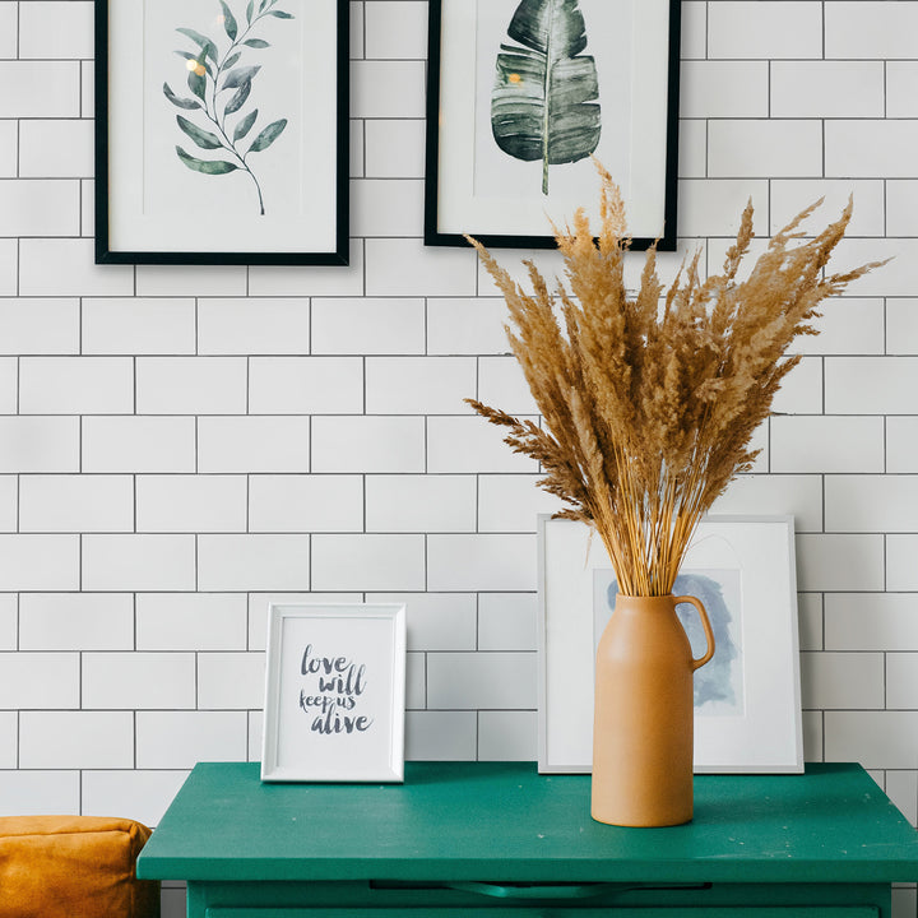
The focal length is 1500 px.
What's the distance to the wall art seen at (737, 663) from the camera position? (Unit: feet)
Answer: 7 feet
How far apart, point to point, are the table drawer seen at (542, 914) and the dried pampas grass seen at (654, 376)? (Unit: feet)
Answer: 2 feet
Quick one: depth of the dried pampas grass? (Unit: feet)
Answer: 6 feet
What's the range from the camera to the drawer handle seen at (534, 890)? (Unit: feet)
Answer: 6 feet
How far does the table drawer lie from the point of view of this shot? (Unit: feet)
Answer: 6 feet
